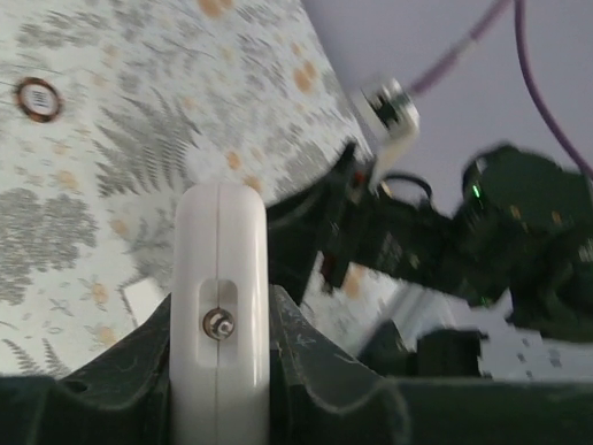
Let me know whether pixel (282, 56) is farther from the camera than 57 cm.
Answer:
yes
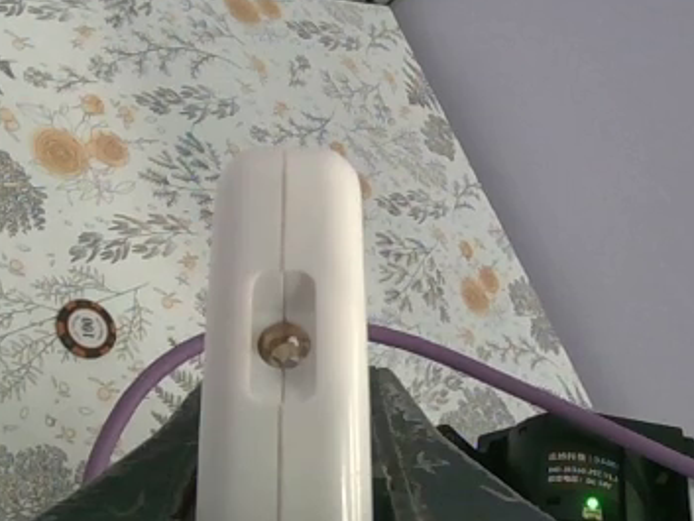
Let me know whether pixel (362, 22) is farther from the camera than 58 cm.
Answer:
yes
